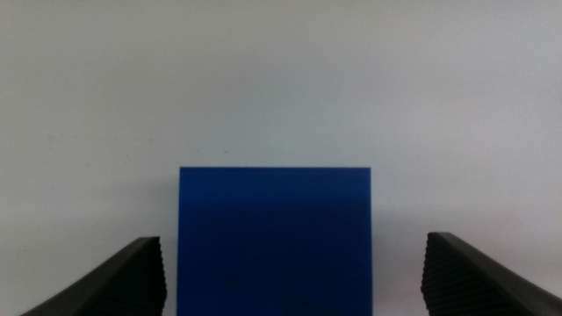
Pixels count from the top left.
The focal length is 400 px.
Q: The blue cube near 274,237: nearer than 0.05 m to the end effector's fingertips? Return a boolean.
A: True
